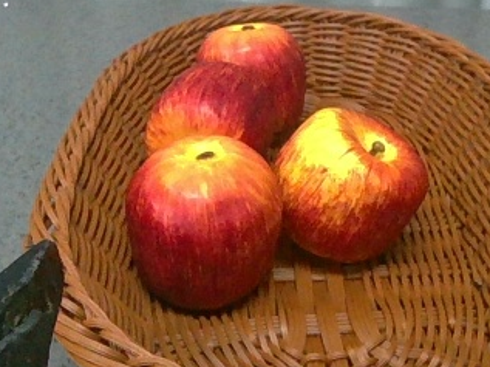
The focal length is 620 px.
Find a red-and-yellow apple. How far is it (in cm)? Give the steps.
Location: (201, 200)
Edges: (203, 137), (203, 308)
Size in pixels = 308 - 137 = 171 px
True size ≈ 7.1 cm
Depth = focal length · true size / size in pixels = 620 · 7.1 / 171 = 25.7 cm
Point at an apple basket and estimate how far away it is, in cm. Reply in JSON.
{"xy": [421, 355], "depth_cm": 24.6}
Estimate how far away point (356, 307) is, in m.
0.270
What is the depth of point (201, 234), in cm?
23.6
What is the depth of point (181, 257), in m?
0.239
